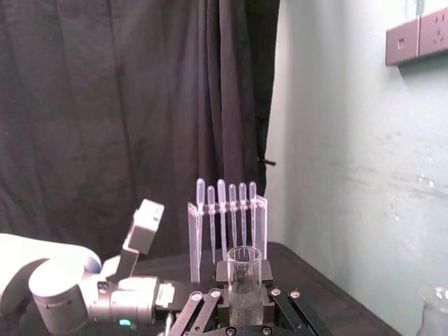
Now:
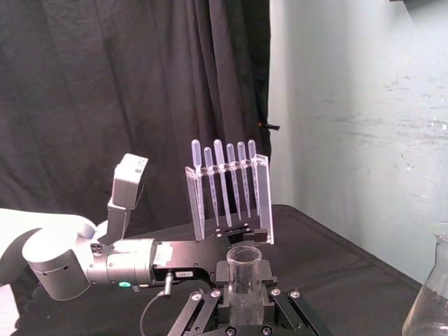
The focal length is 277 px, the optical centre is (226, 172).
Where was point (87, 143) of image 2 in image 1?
[86, 162]
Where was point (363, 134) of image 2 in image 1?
[356, 180]
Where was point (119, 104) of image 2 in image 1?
[122, 128]
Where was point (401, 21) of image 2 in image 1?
[395, 83]
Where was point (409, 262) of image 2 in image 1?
[394, 310]
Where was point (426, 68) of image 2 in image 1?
[416, 129]
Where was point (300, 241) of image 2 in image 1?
[292, 284]
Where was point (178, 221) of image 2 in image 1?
[169, 247]
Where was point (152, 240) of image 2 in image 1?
[155, 279]
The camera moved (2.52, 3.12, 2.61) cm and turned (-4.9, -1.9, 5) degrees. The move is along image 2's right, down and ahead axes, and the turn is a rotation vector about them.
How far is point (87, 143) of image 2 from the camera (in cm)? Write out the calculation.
In image 1: (86, 162)
Lens distortion: small
Corrected for the turn = (86, 162) rotated by (4.9, 1.9, -5) degrees = (95, 150)
Parallax in x = 95 - 87 = 8 px, too small to triangulate
Depth by eye: about 119.2 cm
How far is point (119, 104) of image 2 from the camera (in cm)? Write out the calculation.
In image 1: (122, 128)
Lens distortion: small
Corrected for the turn = (122, 128) rotated by (4.9, 1.9, -5) degrees = (126, 113)
Parallax in y = 113 - 104 = 9 px, too small to triangulate
Depth by eye: about 115.9 cm
